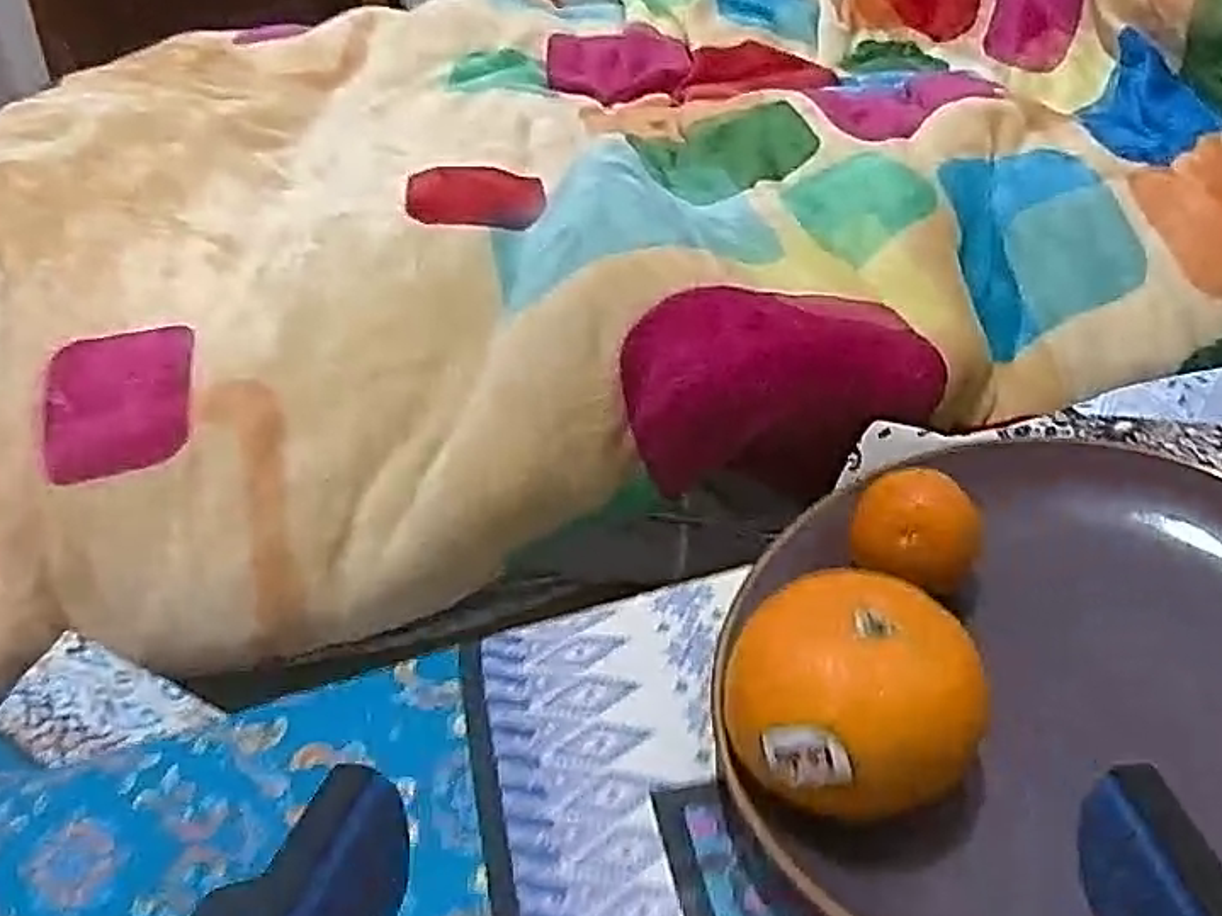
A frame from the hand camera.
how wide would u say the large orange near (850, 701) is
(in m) Around 0.061 m across.
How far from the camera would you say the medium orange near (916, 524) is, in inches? It's 11.7 in away.
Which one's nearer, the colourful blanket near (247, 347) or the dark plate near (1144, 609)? Closer: the dark plate
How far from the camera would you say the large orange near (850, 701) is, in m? It's 0.223 m away.
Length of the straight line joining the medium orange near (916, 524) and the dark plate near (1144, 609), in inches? Around 3.0 in.
